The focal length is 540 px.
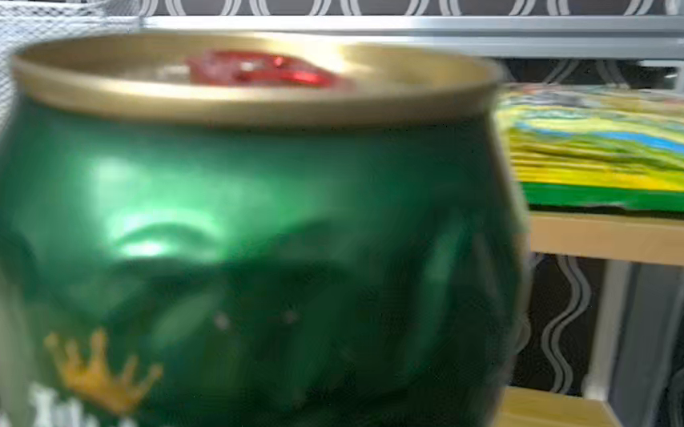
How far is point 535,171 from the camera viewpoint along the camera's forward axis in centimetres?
18.5

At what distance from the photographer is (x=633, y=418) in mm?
537

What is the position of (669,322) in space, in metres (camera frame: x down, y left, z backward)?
(0.084, -0.259, -0.511)

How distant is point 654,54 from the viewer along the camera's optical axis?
0.466 m

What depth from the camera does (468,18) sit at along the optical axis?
464mm

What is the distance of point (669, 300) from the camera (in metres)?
0.509

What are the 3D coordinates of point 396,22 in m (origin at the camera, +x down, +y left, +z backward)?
(-0.148, -0.039, -0.465)

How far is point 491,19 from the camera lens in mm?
465

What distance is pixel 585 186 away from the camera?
184mm

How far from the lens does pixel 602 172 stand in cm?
18.5

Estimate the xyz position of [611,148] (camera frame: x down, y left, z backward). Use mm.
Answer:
(-19, -80, -189)

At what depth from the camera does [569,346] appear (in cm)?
55.7
